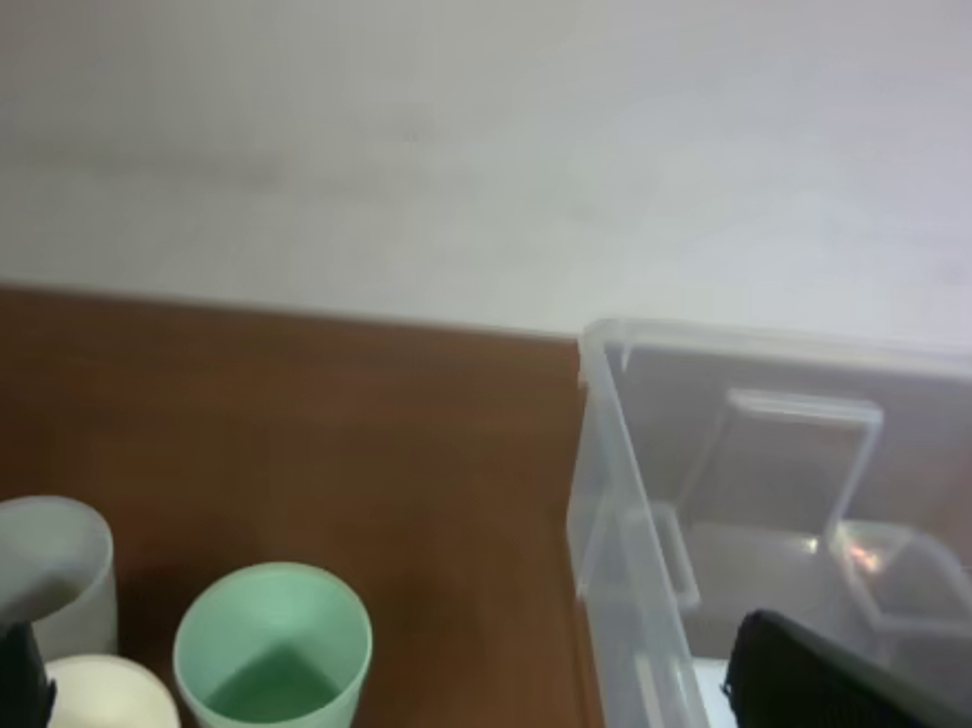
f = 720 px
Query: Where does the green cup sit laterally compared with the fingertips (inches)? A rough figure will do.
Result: Left: 2 inches
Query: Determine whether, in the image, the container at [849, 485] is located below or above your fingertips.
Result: Above
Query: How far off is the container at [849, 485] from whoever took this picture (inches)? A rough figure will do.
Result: 17 inches
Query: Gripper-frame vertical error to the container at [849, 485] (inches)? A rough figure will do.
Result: Down: 7 inches
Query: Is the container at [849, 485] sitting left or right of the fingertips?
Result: Right
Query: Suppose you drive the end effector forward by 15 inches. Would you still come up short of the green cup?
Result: No
